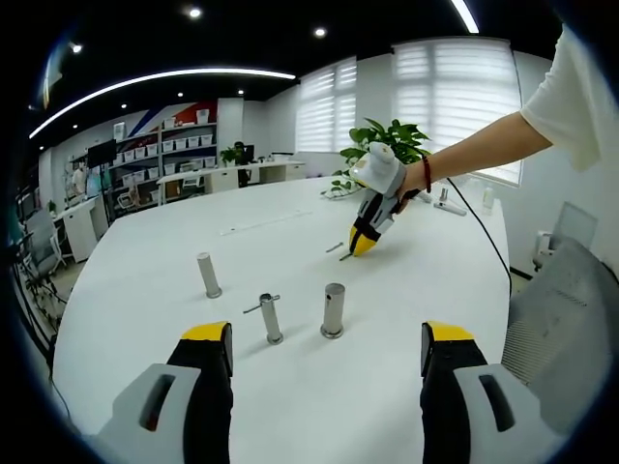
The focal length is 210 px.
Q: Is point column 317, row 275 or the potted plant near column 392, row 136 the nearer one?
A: It's point column 317, row 275.
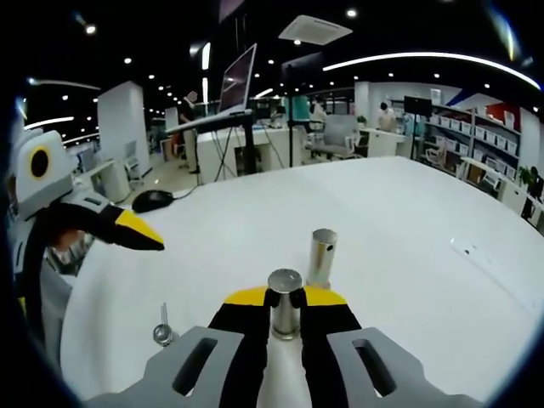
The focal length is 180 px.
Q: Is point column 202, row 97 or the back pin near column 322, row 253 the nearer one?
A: It's the back pin near column 322, row 253.
